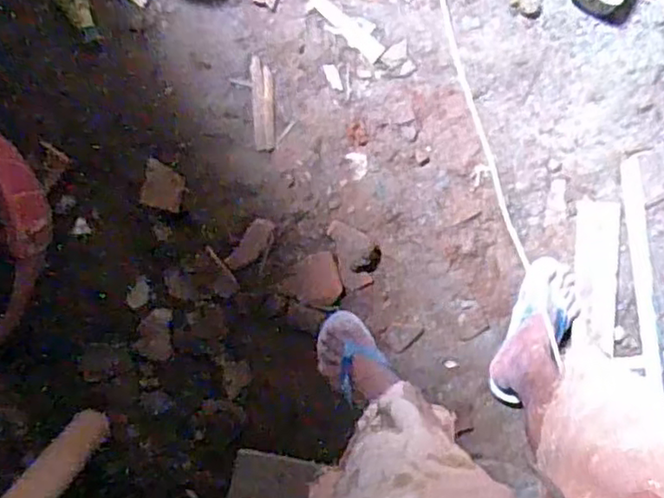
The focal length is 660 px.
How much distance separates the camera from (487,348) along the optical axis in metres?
1.112

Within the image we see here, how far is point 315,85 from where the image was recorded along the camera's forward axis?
3.442 feet

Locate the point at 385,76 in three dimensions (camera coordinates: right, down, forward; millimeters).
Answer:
(85, -275, 1051)

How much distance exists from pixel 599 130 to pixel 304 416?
2.225 feet

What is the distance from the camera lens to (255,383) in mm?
1087

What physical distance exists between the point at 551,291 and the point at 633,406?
499mm

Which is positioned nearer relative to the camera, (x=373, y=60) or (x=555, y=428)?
(x=555, y=428)

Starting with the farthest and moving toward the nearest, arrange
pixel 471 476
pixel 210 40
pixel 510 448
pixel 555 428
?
pixel 510 448
pixel 210 40
pixel 555 428
pixel 471 476

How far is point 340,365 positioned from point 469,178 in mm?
370

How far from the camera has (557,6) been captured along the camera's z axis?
105.2 cm

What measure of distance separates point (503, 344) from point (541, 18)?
1.746 feet

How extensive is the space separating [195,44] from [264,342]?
485 millimetres

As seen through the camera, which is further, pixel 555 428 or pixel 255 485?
pixel 255 485

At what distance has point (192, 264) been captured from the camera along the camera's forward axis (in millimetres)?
1063

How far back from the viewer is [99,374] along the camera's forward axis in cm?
104.3

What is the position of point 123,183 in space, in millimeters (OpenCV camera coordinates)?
(-326, -102, 1028)

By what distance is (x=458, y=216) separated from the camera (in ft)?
3.566

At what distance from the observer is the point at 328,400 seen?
1.080m

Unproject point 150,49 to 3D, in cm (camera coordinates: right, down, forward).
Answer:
(-28.0, -30.8, 101.3)

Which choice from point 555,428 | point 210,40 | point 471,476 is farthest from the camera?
point 210,40

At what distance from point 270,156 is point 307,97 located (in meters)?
0.110

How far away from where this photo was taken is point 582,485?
0.562 m

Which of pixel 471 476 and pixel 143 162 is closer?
pixel 471 476
